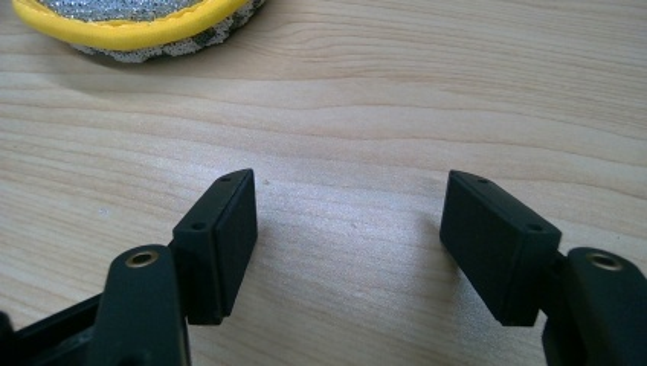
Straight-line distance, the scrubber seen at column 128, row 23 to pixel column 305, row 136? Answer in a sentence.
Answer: The estimated distance from pixel column 305, row 136 to the scrubber seen at column 128, row 23 is 7.9 cm.
